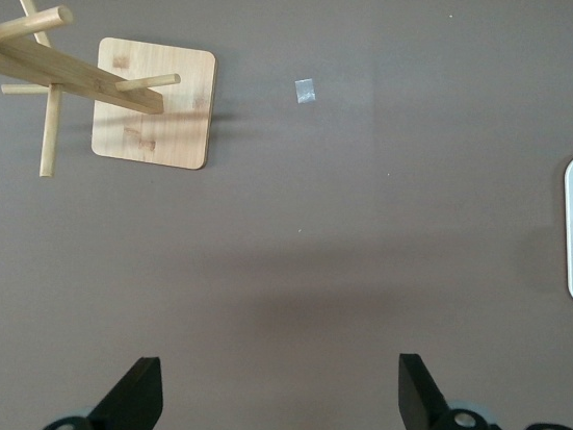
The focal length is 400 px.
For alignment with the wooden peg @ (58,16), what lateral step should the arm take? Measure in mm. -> left by 129 mm
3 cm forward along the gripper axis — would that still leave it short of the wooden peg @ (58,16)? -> yes
